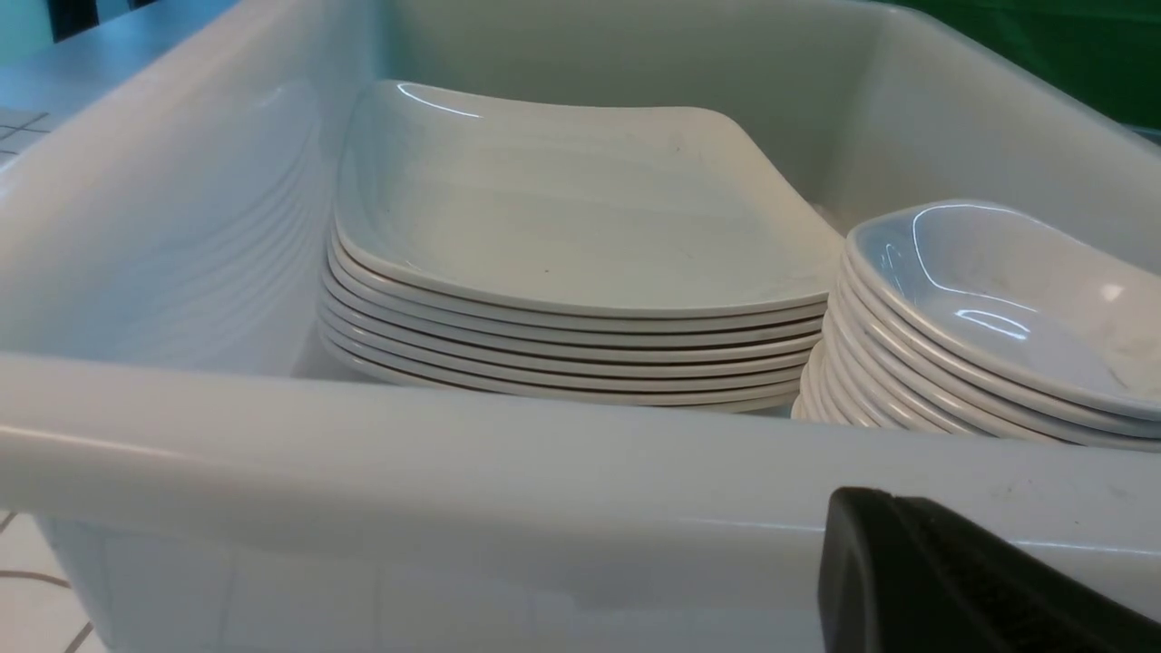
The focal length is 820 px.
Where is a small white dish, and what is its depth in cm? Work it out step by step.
Position in the image: (599, 211)
Opposite edges: (339, 185), (831, 229)
Apparent size = sqrt((831 - 339)**2 + (229 - 185)**2) = 494 px
True size ~ 23.3 cm
Depth = focal length * true size / apparent size = 820 * 23.3 / 494 = 38.7 cm
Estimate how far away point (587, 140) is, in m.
0.488
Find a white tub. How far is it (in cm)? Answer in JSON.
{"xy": [292, 513], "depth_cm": 13.3}
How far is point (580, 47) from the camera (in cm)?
54.1
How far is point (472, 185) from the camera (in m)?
0.422
